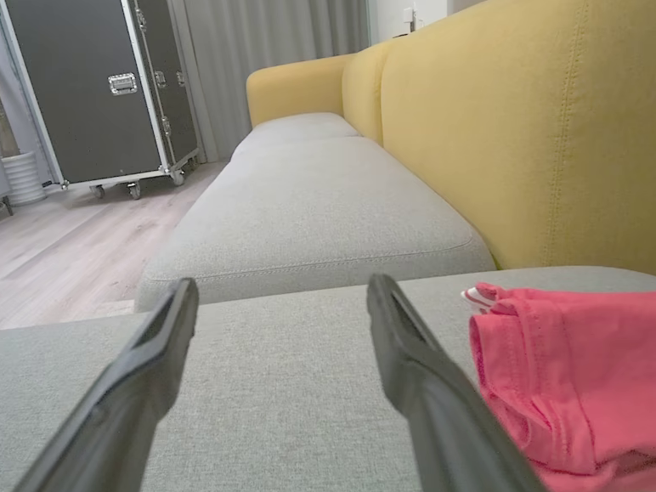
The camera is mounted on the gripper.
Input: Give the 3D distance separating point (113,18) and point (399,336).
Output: 2.76 meters
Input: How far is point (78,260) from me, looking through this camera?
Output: 1.66 meters
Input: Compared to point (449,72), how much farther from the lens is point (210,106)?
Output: 2.64 meters
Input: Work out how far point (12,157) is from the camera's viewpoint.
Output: 2.73 meters
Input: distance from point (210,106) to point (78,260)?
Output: 2.20 meters
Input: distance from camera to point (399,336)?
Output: 0.09 meters
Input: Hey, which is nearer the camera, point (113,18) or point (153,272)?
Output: Point (153,272)
